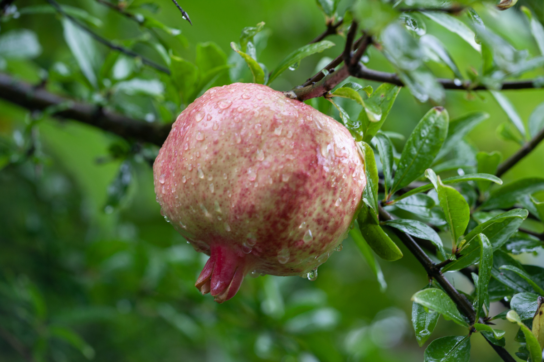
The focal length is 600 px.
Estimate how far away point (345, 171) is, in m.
0.231
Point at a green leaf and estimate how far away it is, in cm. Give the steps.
Position in the image: (453, 181)
Opposite edges: (393, 201), (498, 178)
Size in the image = √((498 - 393)² + (201 - 178)²) = 107 px
True size ≈ 4.4 cm
Distance from the camera = focal length · true size / size in the image = 600 · 4.4 / 107 = 24.7 cm
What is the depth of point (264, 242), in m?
0.227
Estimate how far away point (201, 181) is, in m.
0.226
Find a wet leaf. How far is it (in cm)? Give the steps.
Position in the image: (421, 147)
Opposite edges: (392, 192), (443, 108)
Size in the image = √((443 - 392)² + (192 - 108)²) = 98 px
True size ≈ 4.5 cm
Distance from the camera = focal length · true size / size in the image = 600 · 4.5 / 98 = 27.6 cm
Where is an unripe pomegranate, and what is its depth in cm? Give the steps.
Position in the image: (258, 184)
Opposite edges: (169, 135), (346, 233)
Size in the image = √((346 - 169)² + (233 - 135)²) = 202 px
True size ≈ 7.7 cm
Distance from the camera = focal length · true size / size in the image = 600 · 7.7 / 202 = 22.9 cm
